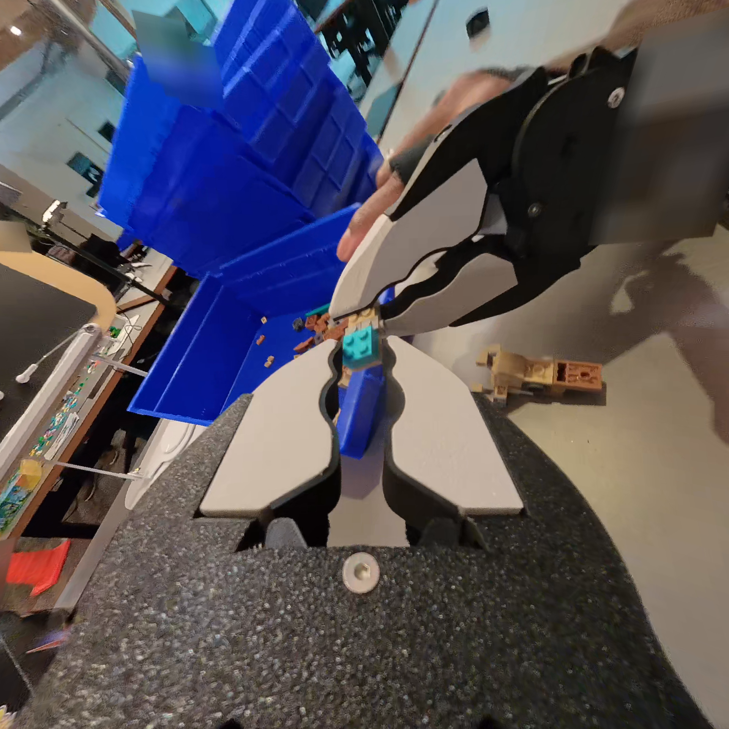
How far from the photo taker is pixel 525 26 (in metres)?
0.58

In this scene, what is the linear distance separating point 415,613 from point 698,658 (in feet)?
0.59

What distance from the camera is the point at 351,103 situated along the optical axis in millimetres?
399

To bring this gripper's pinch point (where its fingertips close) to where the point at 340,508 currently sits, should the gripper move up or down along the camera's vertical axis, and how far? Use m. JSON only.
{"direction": "down", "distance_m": 0.131}

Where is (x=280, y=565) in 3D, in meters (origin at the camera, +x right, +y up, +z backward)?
(-0.014, -0.033, -0.051)

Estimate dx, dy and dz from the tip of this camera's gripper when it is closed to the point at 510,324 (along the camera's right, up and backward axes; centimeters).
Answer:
(12.0, 2.3, -10.6)

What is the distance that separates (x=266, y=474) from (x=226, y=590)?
0.081 ft

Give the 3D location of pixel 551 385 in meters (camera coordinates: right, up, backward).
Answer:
(0.117, -0.013, -0.191)

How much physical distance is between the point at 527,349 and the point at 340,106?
37.8 centimetres

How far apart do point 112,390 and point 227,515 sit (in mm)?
1677

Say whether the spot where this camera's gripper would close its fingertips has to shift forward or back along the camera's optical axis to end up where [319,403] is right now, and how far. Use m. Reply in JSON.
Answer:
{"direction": "back", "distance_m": 0.054}

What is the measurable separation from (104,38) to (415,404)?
792.2 cm

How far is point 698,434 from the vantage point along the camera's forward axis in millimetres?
160

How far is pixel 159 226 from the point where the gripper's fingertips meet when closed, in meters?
0.42

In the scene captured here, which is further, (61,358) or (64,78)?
(64,78)

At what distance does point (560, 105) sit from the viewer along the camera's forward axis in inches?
4.44

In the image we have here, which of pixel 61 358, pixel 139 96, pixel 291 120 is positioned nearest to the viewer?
pixel 139 96

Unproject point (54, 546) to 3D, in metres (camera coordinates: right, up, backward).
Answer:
(-2.418, -1.417, -2.386)

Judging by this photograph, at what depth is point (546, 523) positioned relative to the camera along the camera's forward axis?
6.0 centimetres

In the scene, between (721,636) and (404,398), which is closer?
(404,398)

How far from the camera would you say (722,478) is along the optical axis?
5.83 inches

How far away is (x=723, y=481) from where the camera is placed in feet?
0.48

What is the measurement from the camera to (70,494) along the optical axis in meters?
1.34

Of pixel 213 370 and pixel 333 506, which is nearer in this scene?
pixel 333 506

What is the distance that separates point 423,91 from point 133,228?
706mm

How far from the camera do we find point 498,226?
150 mm

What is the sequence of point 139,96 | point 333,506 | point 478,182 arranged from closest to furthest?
point 333,506 < point 478,182 < point 139,96
